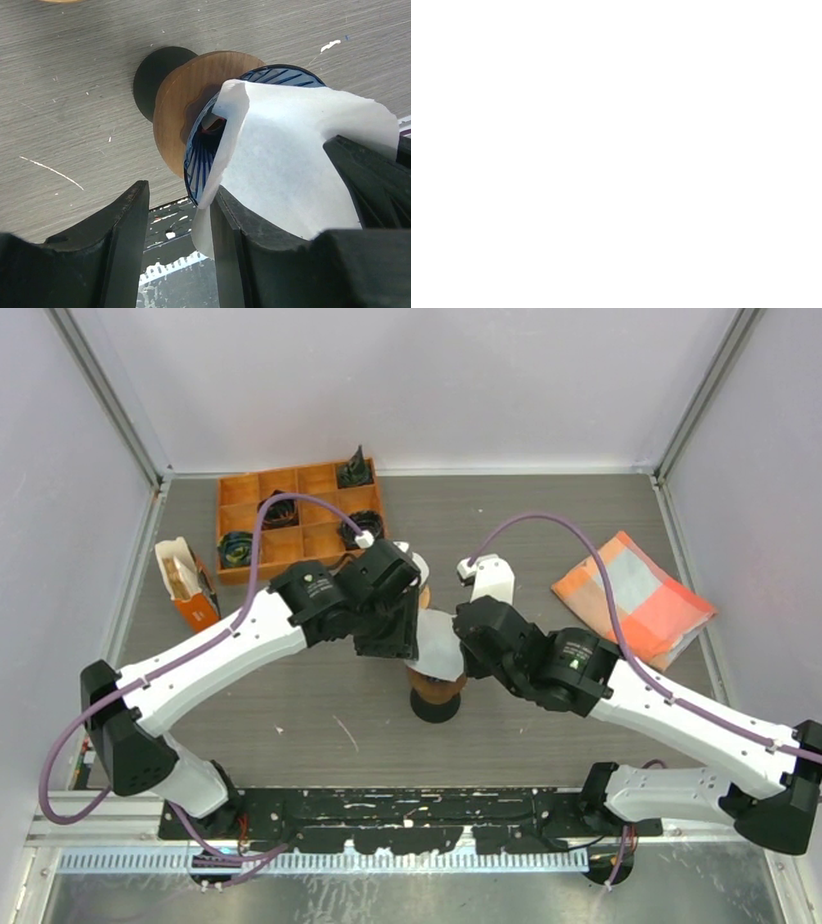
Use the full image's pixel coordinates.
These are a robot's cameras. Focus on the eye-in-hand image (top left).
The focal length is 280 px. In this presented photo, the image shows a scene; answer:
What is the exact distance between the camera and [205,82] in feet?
0.592

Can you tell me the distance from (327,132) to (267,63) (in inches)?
9.07

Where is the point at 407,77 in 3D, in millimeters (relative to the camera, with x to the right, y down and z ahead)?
(315, -120, 459)

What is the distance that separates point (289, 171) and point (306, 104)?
0.036m

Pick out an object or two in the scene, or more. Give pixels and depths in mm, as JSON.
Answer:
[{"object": "wooden collar", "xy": [172, 121], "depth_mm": 182}]

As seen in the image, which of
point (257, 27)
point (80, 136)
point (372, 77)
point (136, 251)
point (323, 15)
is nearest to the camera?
point (136, 251)

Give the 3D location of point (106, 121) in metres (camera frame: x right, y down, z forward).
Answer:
(-0.112, -0.036, 0.307)

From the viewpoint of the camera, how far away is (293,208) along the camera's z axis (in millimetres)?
157

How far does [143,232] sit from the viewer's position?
0.421 feet

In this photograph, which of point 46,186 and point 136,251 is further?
point 46,186

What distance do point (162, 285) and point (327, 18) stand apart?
45.1 centimetres

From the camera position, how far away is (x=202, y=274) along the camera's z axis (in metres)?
0.468

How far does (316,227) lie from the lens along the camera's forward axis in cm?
15.7

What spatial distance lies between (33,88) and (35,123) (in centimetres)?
3.8

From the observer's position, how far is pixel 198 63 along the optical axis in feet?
0.572

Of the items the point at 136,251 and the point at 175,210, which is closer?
the point at 136,251

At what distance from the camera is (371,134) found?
0.143 metres

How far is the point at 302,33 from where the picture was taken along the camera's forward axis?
1.169 ft
